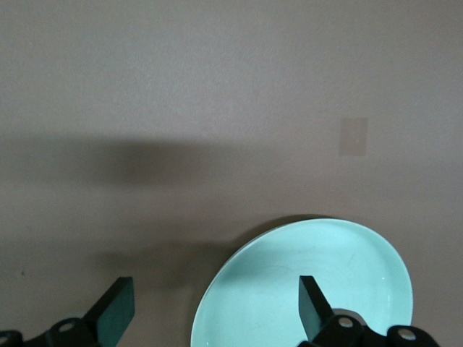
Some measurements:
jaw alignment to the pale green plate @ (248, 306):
0.02 metres right / 0.05 metres down
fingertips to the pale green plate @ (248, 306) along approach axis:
0.05 metres
